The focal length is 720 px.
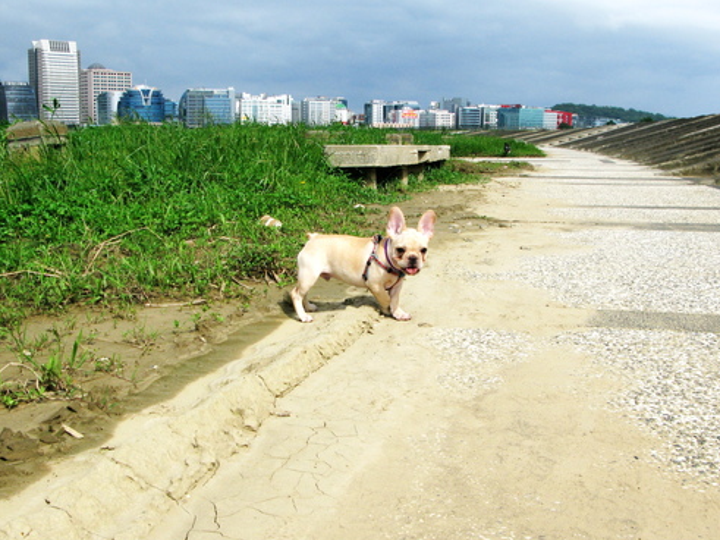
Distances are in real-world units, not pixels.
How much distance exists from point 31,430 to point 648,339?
3331 mm

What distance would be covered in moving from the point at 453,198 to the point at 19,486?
10.1m

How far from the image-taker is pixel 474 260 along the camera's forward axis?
22.0 ft

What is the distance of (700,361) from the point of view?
386 centimetres

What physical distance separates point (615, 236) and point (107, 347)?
618 cm

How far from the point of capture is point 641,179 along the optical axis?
59.5ft

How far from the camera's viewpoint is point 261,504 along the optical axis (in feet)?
8.11

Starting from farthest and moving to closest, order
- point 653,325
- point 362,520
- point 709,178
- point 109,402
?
point 709,178
point 653,325
point 109,402
point 362,520

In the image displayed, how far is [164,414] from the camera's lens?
2.99m

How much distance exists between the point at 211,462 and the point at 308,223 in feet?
15.1

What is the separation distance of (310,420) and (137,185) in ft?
16.5

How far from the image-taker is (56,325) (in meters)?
4.24

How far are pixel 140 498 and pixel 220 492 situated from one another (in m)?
0.29

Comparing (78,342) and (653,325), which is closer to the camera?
(78,342)

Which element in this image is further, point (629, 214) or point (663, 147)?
point (663, 147)

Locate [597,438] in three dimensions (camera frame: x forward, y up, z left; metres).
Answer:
(2.97, -0.69, -0.98)

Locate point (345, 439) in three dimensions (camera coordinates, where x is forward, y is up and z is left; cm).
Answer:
(297, -70, 6)

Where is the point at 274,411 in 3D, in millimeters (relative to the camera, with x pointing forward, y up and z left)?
(3264, -646, 388)

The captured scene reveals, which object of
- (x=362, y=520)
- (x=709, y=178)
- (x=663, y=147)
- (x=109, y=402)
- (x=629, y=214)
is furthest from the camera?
(x=663, y=147)

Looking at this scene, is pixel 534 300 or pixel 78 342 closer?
pixel 78 342

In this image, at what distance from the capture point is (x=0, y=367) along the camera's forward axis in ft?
11.6

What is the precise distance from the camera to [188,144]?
8.75m

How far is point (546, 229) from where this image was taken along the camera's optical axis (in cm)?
882
